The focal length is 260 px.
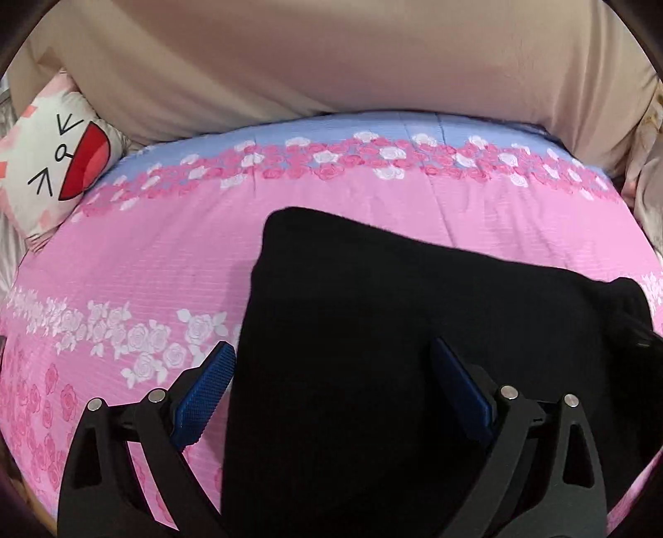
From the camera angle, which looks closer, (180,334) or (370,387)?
(370,387)

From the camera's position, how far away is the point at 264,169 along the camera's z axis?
0.30m

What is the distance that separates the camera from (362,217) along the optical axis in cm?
23.3

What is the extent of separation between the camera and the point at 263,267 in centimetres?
15.0

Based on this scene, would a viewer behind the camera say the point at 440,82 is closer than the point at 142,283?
No

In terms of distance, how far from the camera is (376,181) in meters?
0.27

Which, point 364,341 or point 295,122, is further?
point 295,122

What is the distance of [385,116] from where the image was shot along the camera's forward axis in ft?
1.26

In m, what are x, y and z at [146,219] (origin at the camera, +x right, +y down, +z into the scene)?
(-0.239, -0.065, 0.268)

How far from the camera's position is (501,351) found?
4.51 inches

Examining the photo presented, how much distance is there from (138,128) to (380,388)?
64.2 cm

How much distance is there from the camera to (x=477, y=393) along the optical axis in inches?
2.70

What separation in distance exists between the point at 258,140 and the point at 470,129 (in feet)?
1.23

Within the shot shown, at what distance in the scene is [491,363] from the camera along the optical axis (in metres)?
0.11

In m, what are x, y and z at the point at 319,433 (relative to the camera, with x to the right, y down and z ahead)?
(-0.004, 0.073, 0.096)

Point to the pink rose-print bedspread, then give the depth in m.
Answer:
[137, 265], 0.215 m

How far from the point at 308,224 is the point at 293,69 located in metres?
0.30

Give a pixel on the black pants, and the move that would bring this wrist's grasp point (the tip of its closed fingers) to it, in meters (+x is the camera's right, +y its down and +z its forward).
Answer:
[414,339], offset (0.043, 0.001, -0.010)
